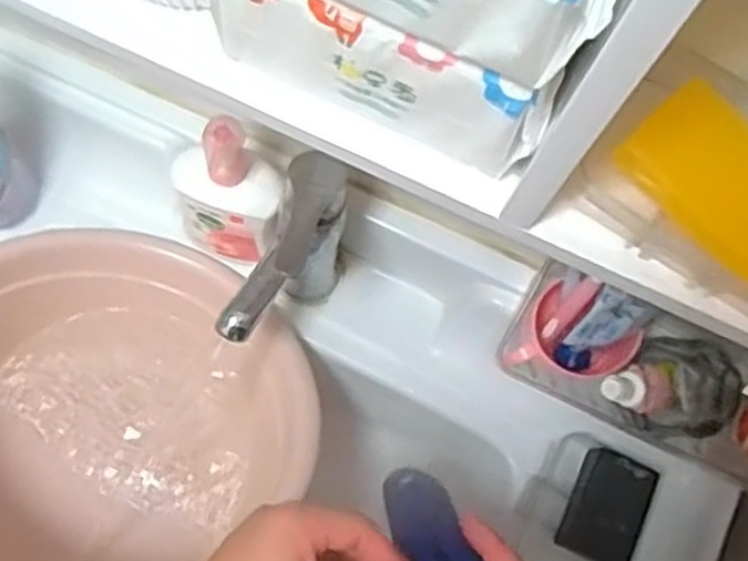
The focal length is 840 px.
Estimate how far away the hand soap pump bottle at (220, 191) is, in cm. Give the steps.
Opposite edges: (226, 116), (226, 261)
Real size ≈ 12.1 cm
Size in the image = 261 - 116 = 145 px
Distance = focal length * real size / size in the image = 840 * 12.1 / 145 = 70.1 cm
